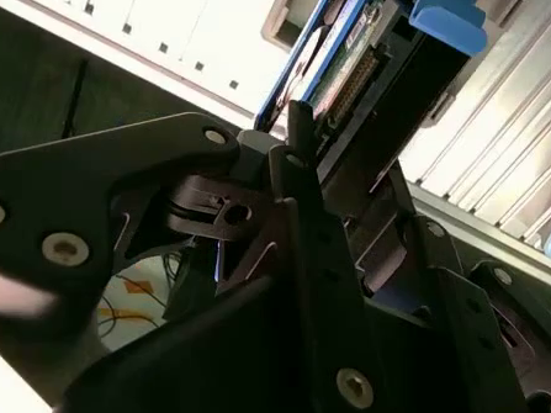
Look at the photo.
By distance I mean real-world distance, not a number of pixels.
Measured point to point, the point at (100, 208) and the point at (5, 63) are 1577 millimetres apart.
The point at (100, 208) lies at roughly 80 millimetres from the camera.
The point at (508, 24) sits 429 millimetres from the camera.
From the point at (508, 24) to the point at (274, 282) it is 441 millimetres.
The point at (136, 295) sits 1666 millimetres from the camera.
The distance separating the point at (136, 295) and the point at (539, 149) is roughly 1416 millimetres.
